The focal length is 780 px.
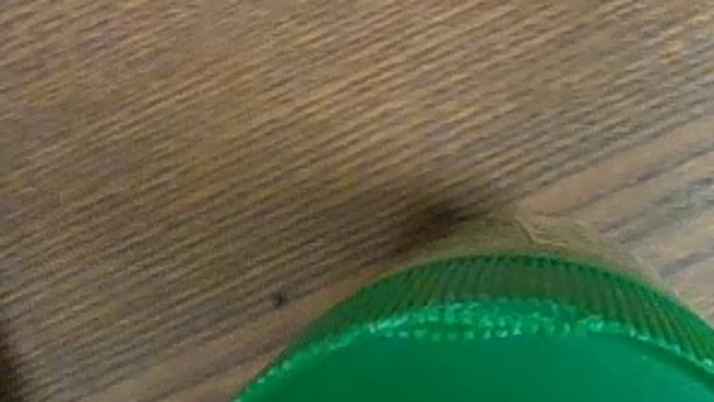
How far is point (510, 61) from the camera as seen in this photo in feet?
0.531

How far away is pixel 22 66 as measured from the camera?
0.549ft

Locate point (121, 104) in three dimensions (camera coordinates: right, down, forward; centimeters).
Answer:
(-4.6, -1.9, 16.6)

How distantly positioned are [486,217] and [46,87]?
0.299ft

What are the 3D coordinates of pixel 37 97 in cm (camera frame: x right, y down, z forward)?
(-6.2, -2.0, 16.7)

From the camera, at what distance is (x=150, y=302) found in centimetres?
16.2

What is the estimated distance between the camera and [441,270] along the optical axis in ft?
0.250

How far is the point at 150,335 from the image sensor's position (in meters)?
0.162

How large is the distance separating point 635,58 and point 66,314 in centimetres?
12.7

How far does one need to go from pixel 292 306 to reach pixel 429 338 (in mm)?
99

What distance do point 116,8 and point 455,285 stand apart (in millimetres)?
123

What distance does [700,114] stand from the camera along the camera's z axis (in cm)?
15.9

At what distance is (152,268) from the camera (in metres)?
0.163

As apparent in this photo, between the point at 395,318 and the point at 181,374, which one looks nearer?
the point at 395,318

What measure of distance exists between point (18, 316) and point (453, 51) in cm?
10.1

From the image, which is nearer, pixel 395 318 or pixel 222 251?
pixel 395 318

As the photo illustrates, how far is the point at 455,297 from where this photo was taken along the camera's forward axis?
2.55 inches

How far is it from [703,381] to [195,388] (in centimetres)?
12.0

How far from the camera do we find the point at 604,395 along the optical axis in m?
0.061

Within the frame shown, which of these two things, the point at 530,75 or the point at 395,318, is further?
the point at 530,75

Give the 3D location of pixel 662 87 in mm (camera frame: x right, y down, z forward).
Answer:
(65, -24, 160)
